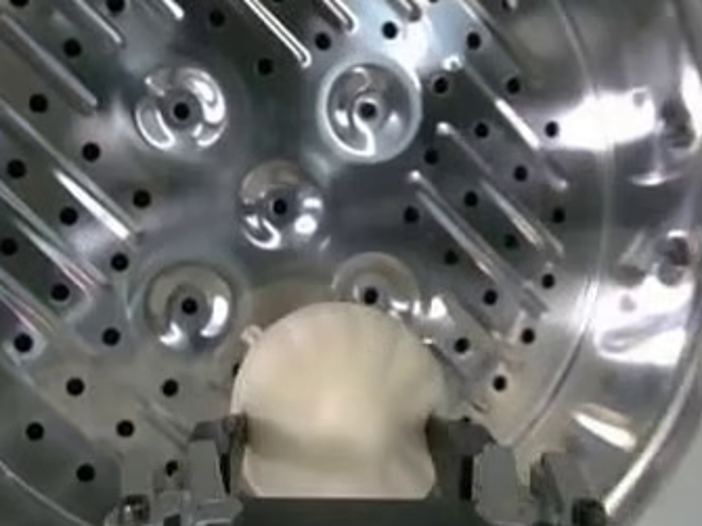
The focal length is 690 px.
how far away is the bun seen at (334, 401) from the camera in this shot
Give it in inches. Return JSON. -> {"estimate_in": 9.1}
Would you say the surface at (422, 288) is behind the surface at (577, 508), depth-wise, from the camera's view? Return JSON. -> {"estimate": true}
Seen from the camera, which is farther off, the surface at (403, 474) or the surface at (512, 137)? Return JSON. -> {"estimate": "surface at (512, 137)"}
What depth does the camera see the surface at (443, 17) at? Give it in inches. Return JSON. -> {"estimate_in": 11.0}
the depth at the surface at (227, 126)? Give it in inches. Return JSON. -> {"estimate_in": 10.2}
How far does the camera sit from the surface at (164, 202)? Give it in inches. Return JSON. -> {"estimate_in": 10.0}
